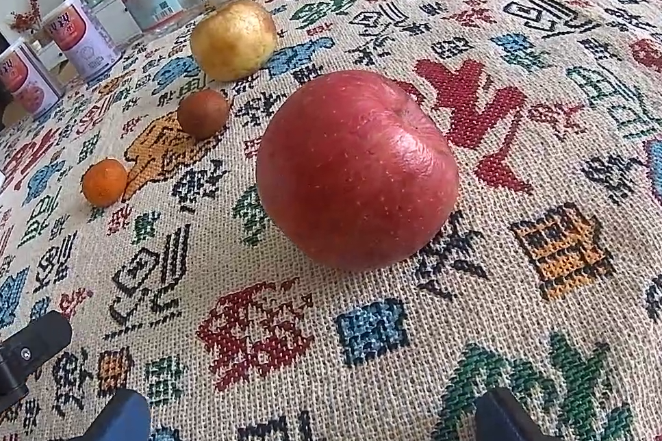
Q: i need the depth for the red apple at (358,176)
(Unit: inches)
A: 4.4 in
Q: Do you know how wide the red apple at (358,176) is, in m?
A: 0.063 m
